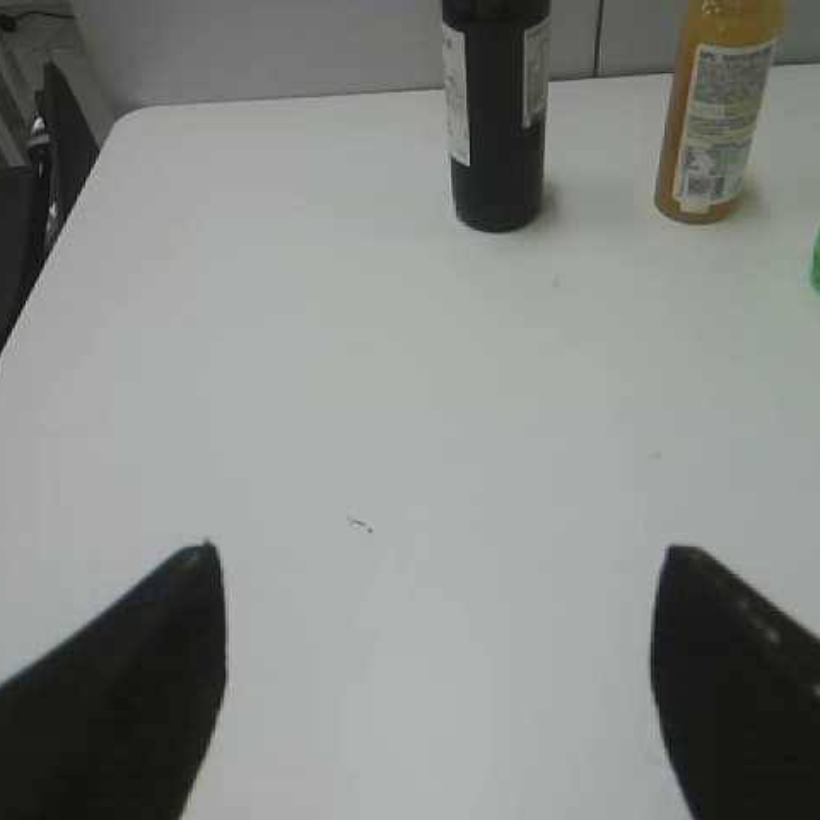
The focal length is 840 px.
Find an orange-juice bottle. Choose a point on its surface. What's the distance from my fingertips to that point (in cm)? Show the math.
Where the fingertips would meet: pixel (435, 612), depth ≈ 12.0 cm
Orange-juice bottle: pixel (714, 111), depth ≈ 45.7 cm
Ahead = object depth - fingertip depth = 45.7 - 12.0 = 33.7 cm
Right of the fingertips ≈ 15.7 cm
Down from the fingertips ≈ -18.1 cm
Straight-line distance = √(ahead² + right² + down²) = √(33.7² + 15.7² + (-18.1)²) = 41.3 cm
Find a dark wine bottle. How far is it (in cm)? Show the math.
Location: (496, 111)
Opposite edges: (446, 117), (545, 117)
Size in the image = 545 - 446 = 99 px
Physical size ≈ 5.7 cm
Depth = focal length × physical size / size in the image = 840 × 5.7 / 99 = 48.4 cm
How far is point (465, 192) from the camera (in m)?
0.521
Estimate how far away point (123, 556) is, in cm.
39.5
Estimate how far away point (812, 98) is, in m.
0.601
